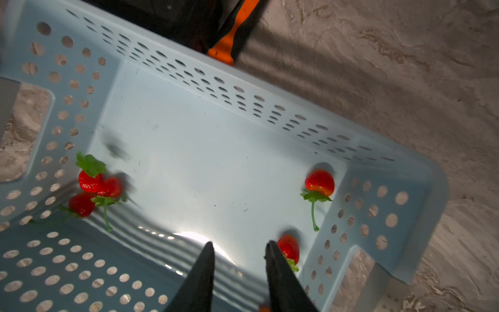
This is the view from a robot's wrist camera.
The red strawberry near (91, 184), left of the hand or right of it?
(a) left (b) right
(a) left
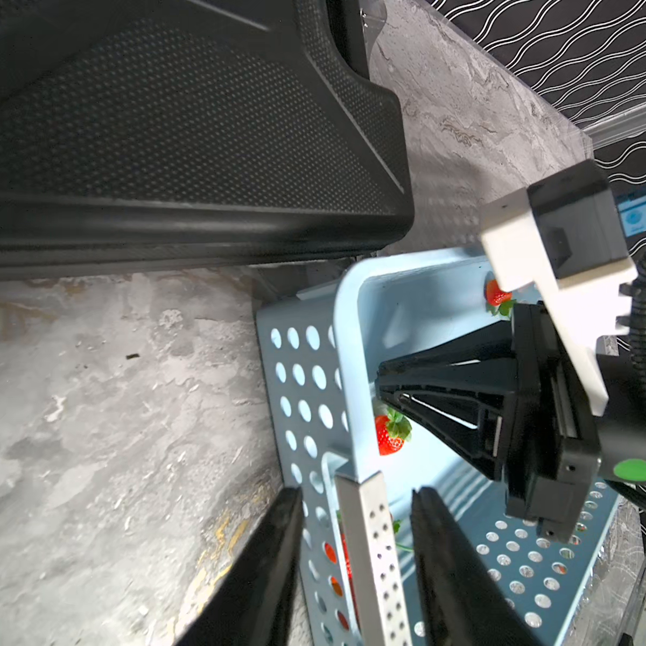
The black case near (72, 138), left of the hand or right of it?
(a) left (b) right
(a) left
